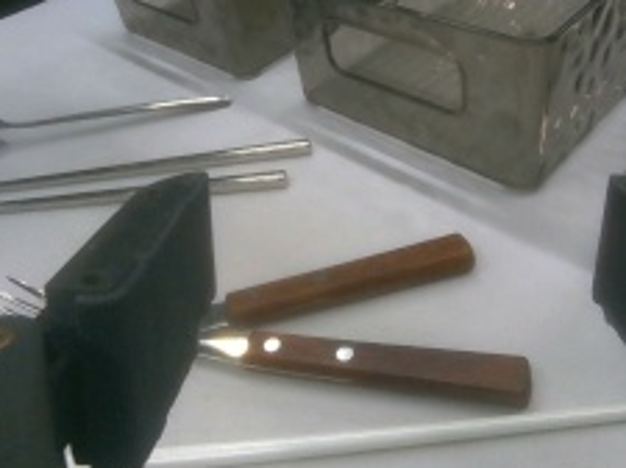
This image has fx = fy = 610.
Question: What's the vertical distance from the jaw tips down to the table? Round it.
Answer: 11 centimetres

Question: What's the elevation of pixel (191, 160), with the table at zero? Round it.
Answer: 0 centimetres

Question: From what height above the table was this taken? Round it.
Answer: 19 centimetres

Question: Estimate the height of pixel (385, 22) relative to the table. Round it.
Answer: 7 centimetres

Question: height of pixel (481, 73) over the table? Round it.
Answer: 6 centimetres

